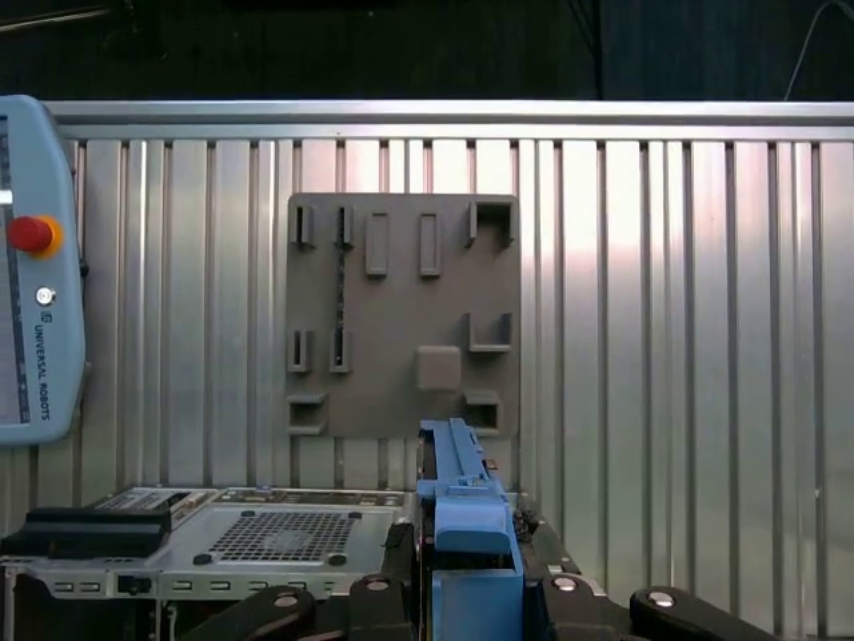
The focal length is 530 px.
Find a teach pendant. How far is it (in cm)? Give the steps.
Pixel: (34, 267)
Edges: (42, 106), (42, 442)
Apparent size = 442 - 106 = 336 px
Physical size ≈ 28.3 cm
Depth = focal length * physical size / apparent size = 530 * 28.3 / 336 = 44.6 cm
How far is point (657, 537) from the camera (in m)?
0.47
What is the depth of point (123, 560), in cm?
31.3
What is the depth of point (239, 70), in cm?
129.0
